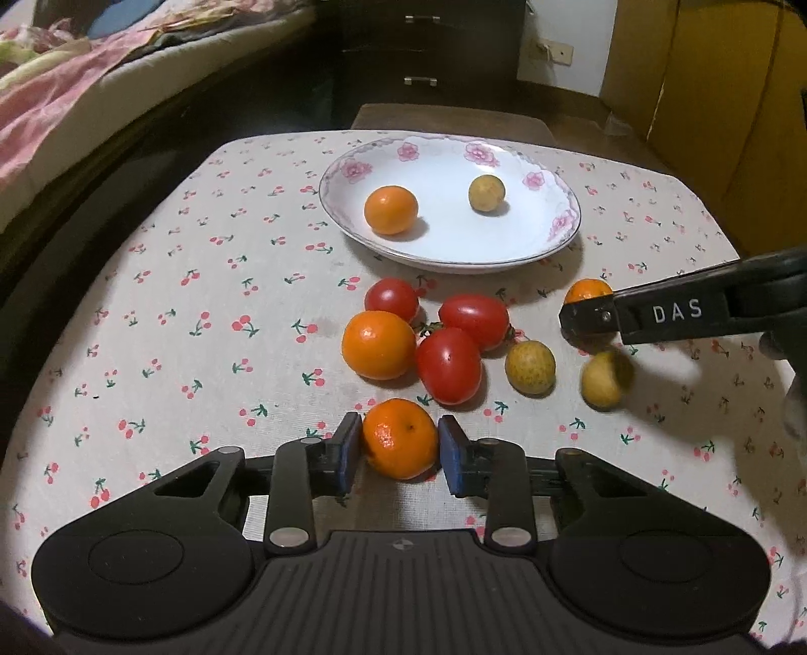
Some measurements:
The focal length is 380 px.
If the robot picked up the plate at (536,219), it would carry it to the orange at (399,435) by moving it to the left in the frame.
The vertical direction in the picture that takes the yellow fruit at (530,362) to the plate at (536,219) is up.
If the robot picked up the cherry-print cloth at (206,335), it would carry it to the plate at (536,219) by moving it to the right in the frame.
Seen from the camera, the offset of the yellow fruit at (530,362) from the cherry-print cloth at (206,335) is 17.8 centimetres right, 1.3 centimetres down and 2.8 centimetres back.
